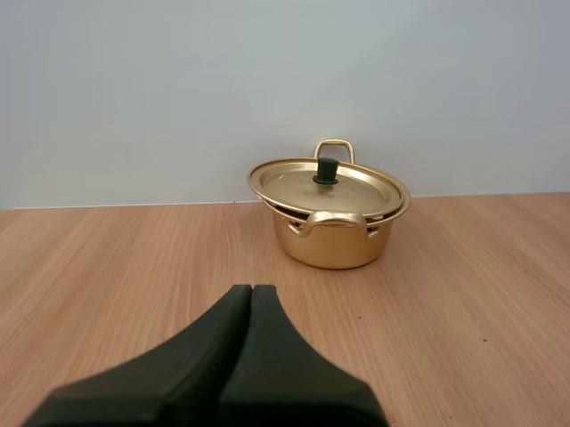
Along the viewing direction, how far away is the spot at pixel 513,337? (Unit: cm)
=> 29.1 cm
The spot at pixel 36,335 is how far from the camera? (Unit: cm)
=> 28.5 cm
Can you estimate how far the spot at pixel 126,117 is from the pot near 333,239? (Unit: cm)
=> 30.1 cm
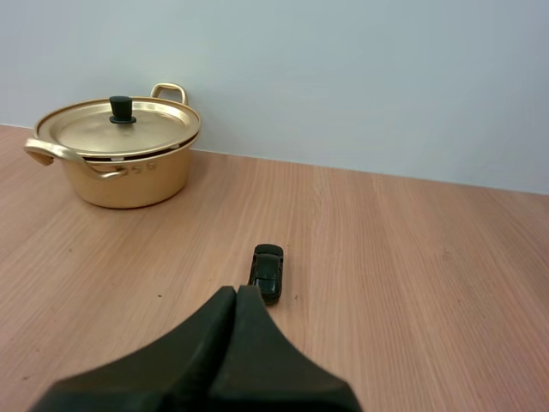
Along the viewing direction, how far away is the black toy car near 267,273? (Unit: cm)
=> 27.2 cm
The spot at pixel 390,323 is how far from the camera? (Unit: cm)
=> 26.8 cm
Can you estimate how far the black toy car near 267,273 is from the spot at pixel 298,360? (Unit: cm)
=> 20.6 cm
